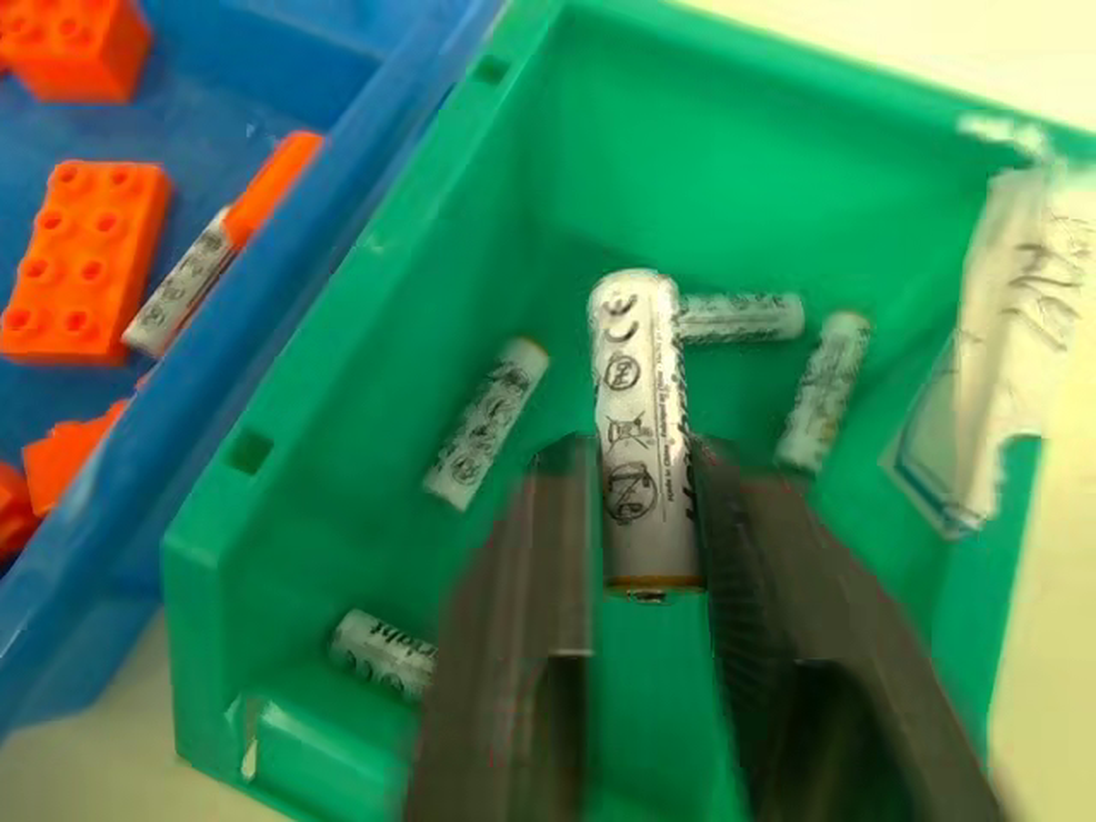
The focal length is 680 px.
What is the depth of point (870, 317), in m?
0.19
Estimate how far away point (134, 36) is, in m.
0.23
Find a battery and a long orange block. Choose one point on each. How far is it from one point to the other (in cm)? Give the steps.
Battery: pixel (831, 372), depth ≈ 18.6 cm
Long orange block: pixel (81, 278), depth ≈ 18.9 cm
Difference in the image plane ≈ 21.2 cm
Depth difference = 18.9 - 18.6 = 0.3 cm
Straight-line distance = √(difference in the image plane² + depth difference²) = √(21.2² + 0.3²) = 21.2 cm
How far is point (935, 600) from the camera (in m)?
0.11
